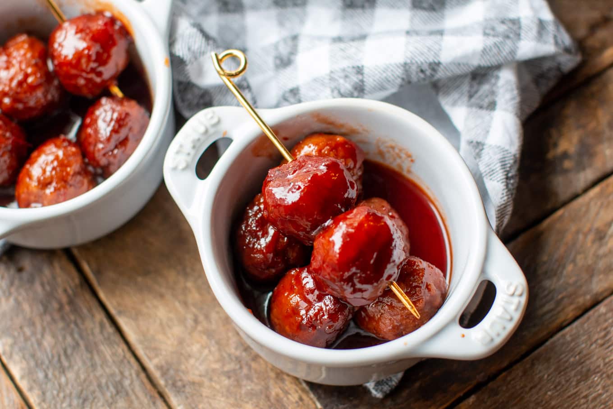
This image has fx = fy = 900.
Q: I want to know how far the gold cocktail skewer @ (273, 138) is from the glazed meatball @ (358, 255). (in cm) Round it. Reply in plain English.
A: The direct distance between the gold cocktail skewer @ (273, 138) and the glazed meatball @ (358, 255) works out to 5 cm.
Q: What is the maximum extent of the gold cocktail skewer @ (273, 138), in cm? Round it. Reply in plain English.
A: At its longest, the gold cocktail skewer @ (273, 138) measures roughly 11 cm.
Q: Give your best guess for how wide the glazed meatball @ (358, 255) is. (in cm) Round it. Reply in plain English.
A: In reality, the glazed meatball @ (358, 255) is 3 cm wide.
